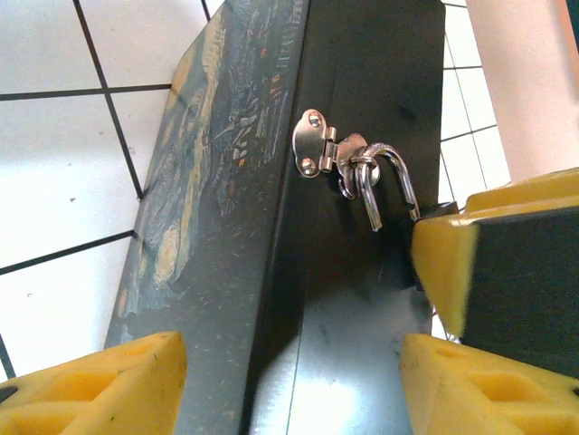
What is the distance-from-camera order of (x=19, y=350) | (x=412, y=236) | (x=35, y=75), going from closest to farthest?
1. (x=412, y=236)
2. (x=19, y=350)
3. (x=35, y=75)

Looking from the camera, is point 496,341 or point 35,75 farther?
point 35,75

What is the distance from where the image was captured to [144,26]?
0.882 feet

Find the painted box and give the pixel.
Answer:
[207, 180]

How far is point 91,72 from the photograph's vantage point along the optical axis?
0.24 metres

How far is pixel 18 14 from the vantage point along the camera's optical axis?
0.22 metres

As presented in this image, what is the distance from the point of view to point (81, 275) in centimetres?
22.7

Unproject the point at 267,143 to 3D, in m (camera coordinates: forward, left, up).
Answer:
(0.109, 0.006, 0.023)

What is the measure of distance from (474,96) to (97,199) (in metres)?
0.57

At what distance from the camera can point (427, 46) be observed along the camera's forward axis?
0.16m

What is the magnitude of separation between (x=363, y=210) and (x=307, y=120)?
0.03 m

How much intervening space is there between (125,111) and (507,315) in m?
0.26

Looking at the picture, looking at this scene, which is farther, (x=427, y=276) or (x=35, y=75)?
(x=35, y=75)

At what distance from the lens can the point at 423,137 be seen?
15.0cm

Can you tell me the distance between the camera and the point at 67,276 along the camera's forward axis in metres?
0.22

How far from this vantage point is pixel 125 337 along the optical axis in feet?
0.61

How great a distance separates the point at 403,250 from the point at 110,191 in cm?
20.0

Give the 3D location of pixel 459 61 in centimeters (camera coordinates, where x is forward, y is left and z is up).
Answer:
(54.9, -26.5, 24.5)
